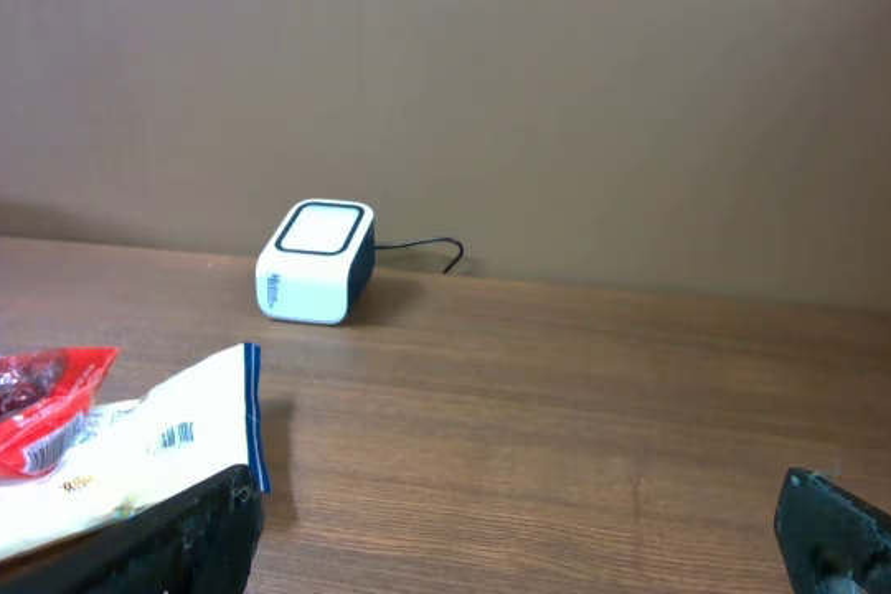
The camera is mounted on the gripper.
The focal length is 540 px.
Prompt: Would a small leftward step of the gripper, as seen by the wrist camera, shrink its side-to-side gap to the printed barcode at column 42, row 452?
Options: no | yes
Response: yes

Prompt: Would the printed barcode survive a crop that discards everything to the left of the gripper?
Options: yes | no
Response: no

